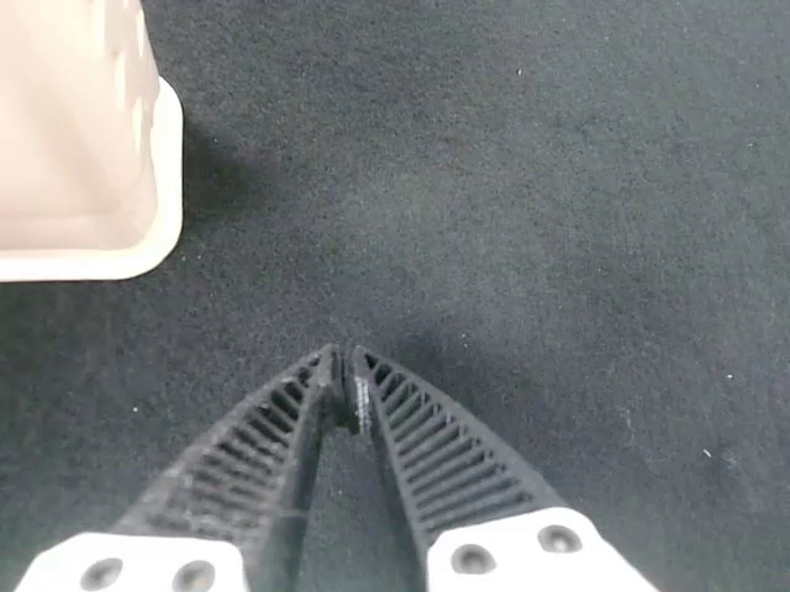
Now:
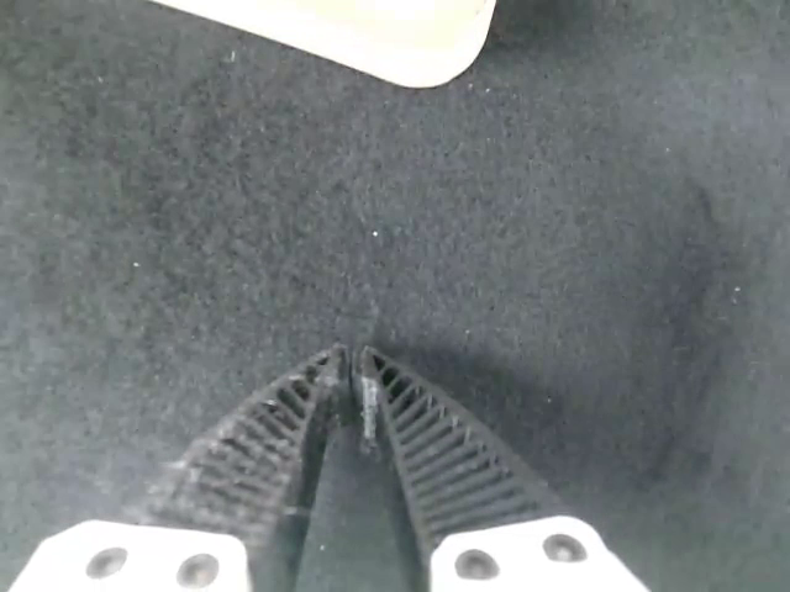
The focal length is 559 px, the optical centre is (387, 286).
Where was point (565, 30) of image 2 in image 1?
[256, 192]
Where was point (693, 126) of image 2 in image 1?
[384, 231]
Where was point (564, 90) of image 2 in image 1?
[270, 237]
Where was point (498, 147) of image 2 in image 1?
[226, 299]
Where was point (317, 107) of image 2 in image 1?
[51, 320]
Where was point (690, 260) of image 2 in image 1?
[420, 335]
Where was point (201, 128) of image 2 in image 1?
out of view
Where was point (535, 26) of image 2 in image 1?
[229, 197]
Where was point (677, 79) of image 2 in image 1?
[359, 201]
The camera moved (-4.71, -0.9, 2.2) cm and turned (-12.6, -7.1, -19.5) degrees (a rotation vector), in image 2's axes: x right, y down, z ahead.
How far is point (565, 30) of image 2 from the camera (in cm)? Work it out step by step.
Same point in image 1: (256, 192)
Lens distortion: small
Without the rotation = (256, 192) rotated by (12.6, 7.1, 19.5) degrees = (382, 34)
Shift in x = 382 - 565 = -183 px
Pixels from centre = 382 - 387 = -5 px
Depth = (focal length * move right - pixels from centre * move ahead) / shift = (559 * (-4.71) - (-5) * 2.2) / (-183) = (-2632.89 - (-11)) / (-183) = -2621.89 / (-183) = 14.3 cm
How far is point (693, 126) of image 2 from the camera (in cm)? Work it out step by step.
Same point in image 1: (384, 231)
Lens distortion: small
Without the rotation = (384, 231) rotated by (12.6, 7.1, 19.5) degrees = (495, 118)
Shift in x = 495 - 693 = -198 px
Pixels from centre = 495 - 387 = 108 px
Depth = (focal length * move right - pixels from centre * move ahead) / shift = (559 * (-4.71) - 108 * 2.2) / (-198) = (-2632.89 - 237.6) / (-198) = -2870.49 / (-198) = 14.5 cm
